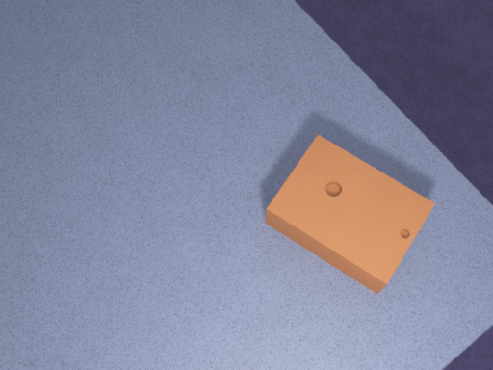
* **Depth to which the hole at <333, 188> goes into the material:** 12 mm
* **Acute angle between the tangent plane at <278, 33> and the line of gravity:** 90°
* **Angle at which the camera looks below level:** 69°
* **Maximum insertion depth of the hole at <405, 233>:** 8 mm
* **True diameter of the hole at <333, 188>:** 25 mm
